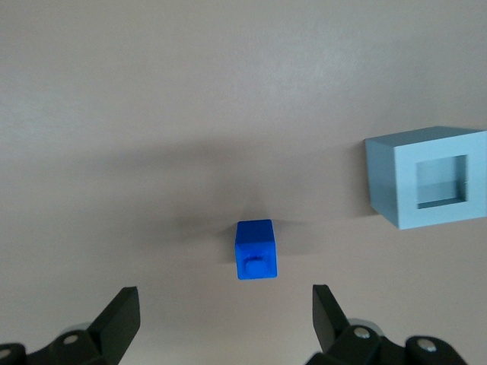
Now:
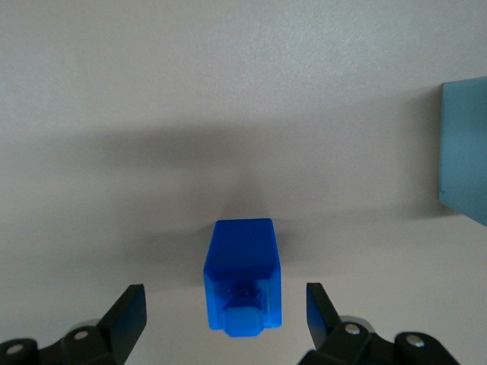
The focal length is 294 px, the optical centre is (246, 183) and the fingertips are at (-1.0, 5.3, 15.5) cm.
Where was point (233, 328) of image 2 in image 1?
[251, 272]
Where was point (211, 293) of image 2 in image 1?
[239, 257]
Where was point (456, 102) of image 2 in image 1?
[374, 150]
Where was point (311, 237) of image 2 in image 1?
[295, 230]
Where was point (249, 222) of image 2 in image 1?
[257, 221]
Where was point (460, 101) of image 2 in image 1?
[376, 149]
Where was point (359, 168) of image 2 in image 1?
[321, 187]
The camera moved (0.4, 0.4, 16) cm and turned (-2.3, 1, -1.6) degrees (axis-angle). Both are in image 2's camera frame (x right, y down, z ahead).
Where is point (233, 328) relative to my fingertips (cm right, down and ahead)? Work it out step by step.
Match in image 1: (251, 272)
Lens distortion: small
Corrected for the turn = (251, 272) rotated by (2.3, -1, 1.6) degrees = (244, 259)
Parallax in y = 259 − 328 = -69 px
Pixels from centre = 259 − 183 = 76 px
Depth = (focal length × move down − pixels from centre × move ahead) / parallax = (294 × 0.4 − 76 × 16) / (-69) = (117.6 − 1216) / (-69) = -1098.4 / (-69) = 15.9 cm
Right of the camera = (x − centre x) × depth / focal length = (233 − 246) × 15.9 / 294 = -0.7 cm
Down from the camera = (y − centre y) × depth / focal length = (328 − 183) × 15.9 / 294 = 7.8 cm
From the fingertips = (right, down, depth) − fingertips = (-0.7, 7.8, 15.9) − (-1.0, 5.3, 15.5) = (0.3, 2.5, 0.4) cm
Is that point where the fingertips would close? no
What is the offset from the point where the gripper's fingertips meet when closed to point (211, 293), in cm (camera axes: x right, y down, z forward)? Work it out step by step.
Match in image 1: (239, 257)
Lens distortion: small
Corrected for the turn = (239, 257) rotated by (2.3, -1, 1.6) degrees = (232, 244)
Parallax in y = 244 − 293 = -49 px
Pixels from centre = 244 − 183 = 61 px
Depth = (focal length × move down − pixels from centre × move ahead) / parallax = (294 × 0.4 − 61 × 16) / (-49) = (117.6 − 976) / (-49) = -858.4 / (-49) = 17.5 cm
Right of the camera = (x − centre x) × depth / focal length = (211 − 246) × 17.5 / 294 = -2.1 cm
Down from the camera = (y − centre y) × depth / focal length = (293 − 183) × 17.5 / 294 = 6.5 cm
From the fingertips = (right, down, depth) − fingertips = (-2.1, 6.5, 17.5) − (-1.0, 5.3, 15.5) = (-1.1, 1.2, 2.0) cm
Is that point where the fingertips would close? no
